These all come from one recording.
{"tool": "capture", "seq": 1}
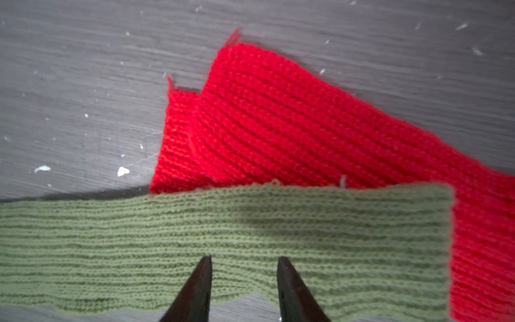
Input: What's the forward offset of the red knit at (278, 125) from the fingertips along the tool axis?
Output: 5.7 cm
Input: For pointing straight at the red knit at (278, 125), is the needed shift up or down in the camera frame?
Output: Up
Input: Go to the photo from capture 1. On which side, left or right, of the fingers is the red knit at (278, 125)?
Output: Right
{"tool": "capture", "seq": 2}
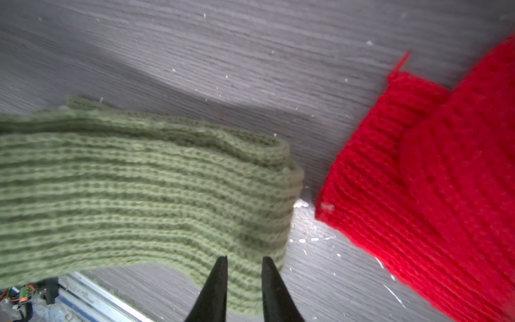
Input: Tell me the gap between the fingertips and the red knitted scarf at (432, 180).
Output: 9.1 cm
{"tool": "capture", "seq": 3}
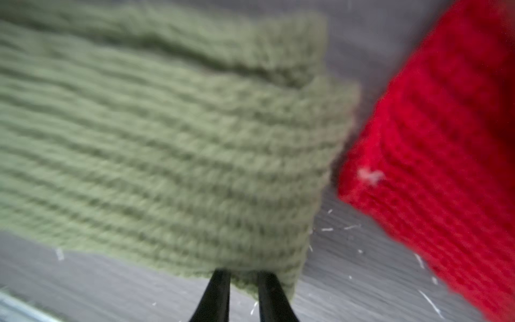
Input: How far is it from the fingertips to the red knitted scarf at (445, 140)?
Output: 9.2 cm
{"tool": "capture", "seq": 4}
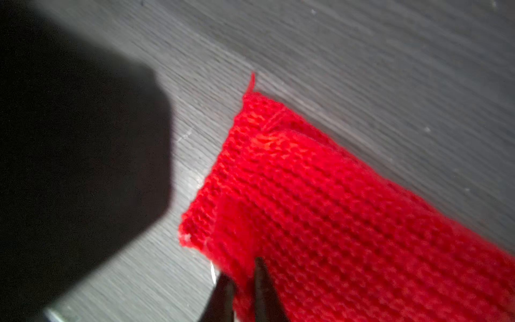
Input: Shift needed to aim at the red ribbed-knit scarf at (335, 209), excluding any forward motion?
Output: Right: 3.6 cm, up: 3.5 cm
